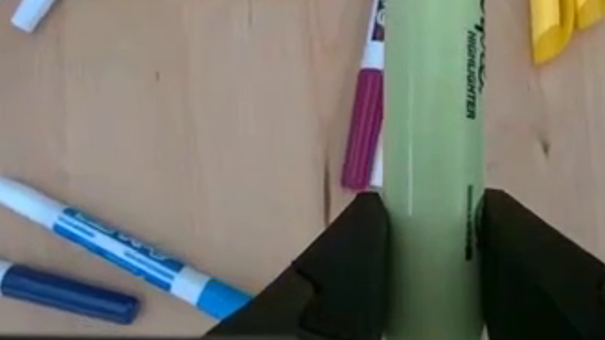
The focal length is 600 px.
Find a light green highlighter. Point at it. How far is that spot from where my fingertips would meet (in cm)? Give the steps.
Where the fingertips would meet: pixel (413, 222), depth: about 11.0 cm
Light green highlighter: pixel (433, 188), depth: about 9.5 cm
Ahead = object depth - fingertip depth = 9.5 - 11.0 = -1.5 cm
Right of the fingertips: about 0.2 cm
Down from the fingertips: about -0.8 cm
Distance = sqrt(ahead^2 + right^2 + down^2) = sqrt((-1.5)^2 + 0.2^2 + (-0.8)^2) = 1.7 cm
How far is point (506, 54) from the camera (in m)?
0.249
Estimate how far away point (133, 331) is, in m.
0.216
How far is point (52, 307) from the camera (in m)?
0.211
